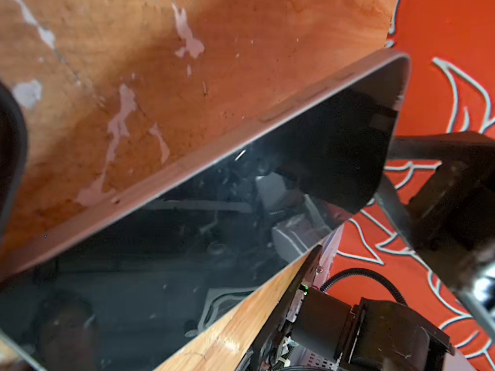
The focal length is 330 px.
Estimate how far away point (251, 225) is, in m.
0.11
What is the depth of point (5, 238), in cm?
7.5
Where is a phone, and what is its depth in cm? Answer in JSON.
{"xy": [105, 294], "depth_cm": 8.9}
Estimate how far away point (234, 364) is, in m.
0.27
